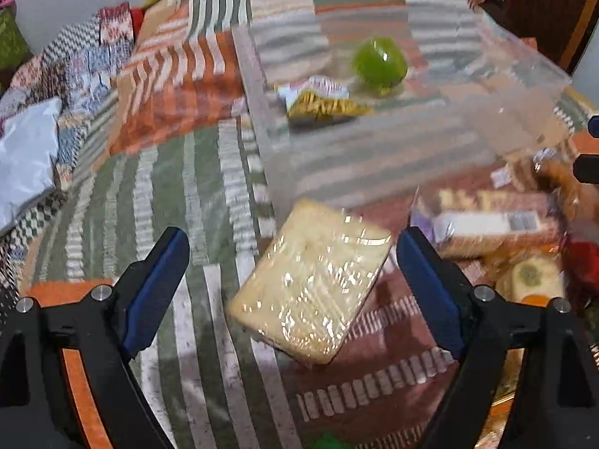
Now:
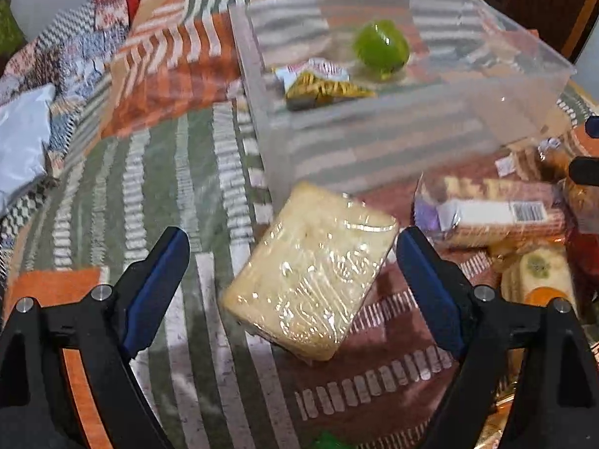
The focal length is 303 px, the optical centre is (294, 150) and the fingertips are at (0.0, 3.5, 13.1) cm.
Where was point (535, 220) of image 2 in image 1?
[529, 230]
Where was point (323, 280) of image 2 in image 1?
[322, 290]
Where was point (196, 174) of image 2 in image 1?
[203, 191]
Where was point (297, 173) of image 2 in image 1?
[298, 189]
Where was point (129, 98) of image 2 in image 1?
[136, 115]
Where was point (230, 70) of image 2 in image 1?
[234, 88]
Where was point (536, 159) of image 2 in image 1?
[532, 169]
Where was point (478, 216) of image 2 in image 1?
[472, 227]
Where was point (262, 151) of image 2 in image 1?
[265, 168]
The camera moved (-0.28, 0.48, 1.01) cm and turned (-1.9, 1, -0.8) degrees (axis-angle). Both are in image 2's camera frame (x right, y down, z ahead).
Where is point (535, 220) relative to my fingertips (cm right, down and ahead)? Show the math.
Same point in image 1: (529, 230)
Lens distortion: too large to triangulate
Depth ≈ 13.8 cm
Right of the camera ≈ 14.8 cm
Down from the camera ≈ 4.3 cm
From the fingertips = (right, down, depth) - fingertips = (14.8, 4.3, 13.8) - (0.0, 3.5, 13.1) = (14.8, 0.8, 0.7) cm
Is that point where the fingertips would close? no
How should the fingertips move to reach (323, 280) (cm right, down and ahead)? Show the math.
Same point in image 1: (322, 290)
Lens distortion: small
With the camera's turn undone = (322, 290) rotated by (1.9, -1, 0.8) degrees = (314, 278)
Shift in x = 314 - 323 = -9 px, too small to triangulate
Depth ≈ 12.0 cm
Right of the camera ≈ 1.2 cm
Down from the camera ≈ 5.5 cm
From the fingertips = (right, down, depth) - fingertips = (1.2, 5.5, 12.0) - (0.0, 3.5, 13.1) = (1.2, 2.0, -1.1) cm
Is that point where the fingertips would close? maybe
